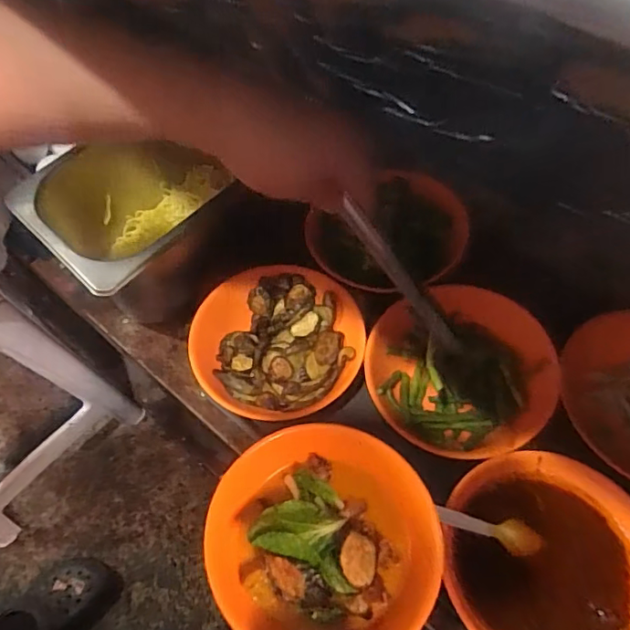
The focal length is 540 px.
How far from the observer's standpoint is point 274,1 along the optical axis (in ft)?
0.310

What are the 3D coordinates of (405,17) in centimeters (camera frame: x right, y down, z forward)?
(1.3, -4.2, 8.0)

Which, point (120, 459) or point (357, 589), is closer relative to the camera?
point (357, 589)

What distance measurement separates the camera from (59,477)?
1021mm

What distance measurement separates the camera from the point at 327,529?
358 millimetres

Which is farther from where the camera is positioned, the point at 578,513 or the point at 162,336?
the point at 162,336

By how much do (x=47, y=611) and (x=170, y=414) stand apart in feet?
1.306

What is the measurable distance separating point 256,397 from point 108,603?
0.651 metres

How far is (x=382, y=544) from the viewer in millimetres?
364

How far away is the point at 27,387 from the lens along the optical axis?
3.672ft

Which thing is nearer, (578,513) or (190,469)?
(578,513)

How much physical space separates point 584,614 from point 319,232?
1.422 feet

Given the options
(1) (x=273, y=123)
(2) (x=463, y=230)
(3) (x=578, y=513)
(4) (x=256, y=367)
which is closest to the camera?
(1) (x=273, y=123)

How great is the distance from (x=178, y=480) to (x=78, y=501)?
199mm

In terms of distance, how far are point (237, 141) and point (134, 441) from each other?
89.8 centimetres

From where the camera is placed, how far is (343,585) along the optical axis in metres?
0.348

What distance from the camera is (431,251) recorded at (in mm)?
620

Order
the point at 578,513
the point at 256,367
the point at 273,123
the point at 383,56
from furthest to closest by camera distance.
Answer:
the point at 256,367 → the point at 578,513 → the point at 273,123 → the point at 383,56

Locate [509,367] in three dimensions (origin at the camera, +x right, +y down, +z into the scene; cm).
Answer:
(18.3, 5.1, 52.4)

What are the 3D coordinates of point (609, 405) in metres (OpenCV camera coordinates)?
(0.283, 0.089, 0.537)

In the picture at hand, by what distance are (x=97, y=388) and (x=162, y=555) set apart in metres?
0.328

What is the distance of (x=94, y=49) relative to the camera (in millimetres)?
259

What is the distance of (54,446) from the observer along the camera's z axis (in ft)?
3.006
